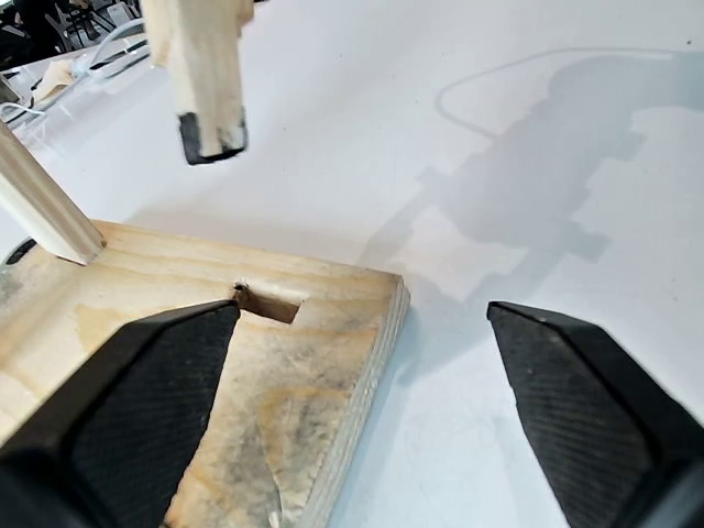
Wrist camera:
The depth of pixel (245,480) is 10 centimeters.
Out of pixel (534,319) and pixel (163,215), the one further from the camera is pixel (163,215).
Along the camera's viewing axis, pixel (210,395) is 8 centimeters out.
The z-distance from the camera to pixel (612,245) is 14 centimeters.
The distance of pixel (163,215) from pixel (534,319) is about 25 centimeters.
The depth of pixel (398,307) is 13 centimeters.
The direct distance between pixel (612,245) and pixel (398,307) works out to 9 centimeters.
